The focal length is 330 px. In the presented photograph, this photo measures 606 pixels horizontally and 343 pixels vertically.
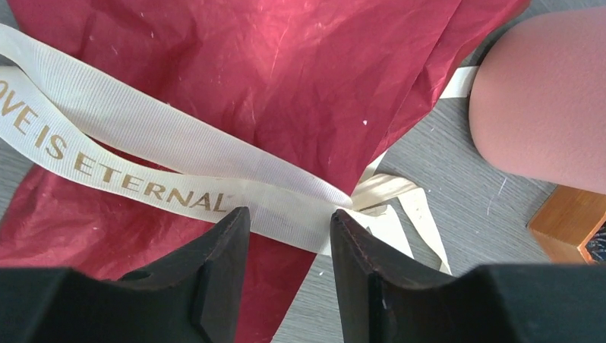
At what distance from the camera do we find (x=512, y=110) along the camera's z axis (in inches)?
8.77

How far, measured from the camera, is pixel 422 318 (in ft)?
0.164

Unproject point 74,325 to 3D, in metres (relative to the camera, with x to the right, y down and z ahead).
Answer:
(-0.026, 0.017, 0.035)

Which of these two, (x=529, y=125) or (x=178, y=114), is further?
(x=529, y=125)

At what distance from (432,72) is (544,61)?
0.301ft

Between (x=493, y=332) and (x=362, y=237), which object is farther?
(x=362, y=237)

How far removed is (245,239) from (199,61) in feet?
0.280

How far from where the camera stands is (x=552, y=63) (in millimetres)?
202

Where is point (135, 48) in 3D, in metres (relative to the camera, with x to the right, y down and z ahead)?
(-0.067, -0.049, 0.129)

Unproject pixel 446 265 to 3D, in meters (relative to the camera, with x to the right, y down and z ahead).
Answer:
(0.130, 0.085, 0.299)

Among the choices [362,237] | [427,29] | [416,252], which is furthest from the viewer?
[416,252]

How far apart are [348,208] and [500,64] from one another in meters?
0.164

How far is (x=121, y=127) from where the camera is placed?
0.403 ft

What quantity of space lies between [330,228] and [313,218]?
0.035ft

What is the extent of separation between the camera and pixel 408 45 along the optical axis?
0.166 metres

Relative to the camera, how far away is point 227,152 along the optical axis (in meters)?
0.138

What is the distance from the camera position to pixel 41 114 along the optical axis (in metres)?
0.114

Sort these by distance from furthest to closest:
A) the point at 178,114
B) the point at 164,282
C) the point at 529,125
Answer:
1. the point at 529,125
2. the point at 178,114
3. the point at 164,282

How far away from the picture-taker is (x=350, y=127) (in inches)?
6.58

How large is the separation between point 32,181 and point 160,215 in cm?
5.3

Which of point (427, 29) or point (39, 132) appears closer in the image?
point (39, 132)

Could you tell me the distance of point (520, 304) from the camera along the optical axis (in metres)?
0.032

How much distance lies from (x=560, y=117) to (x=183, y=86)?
0.213 metres
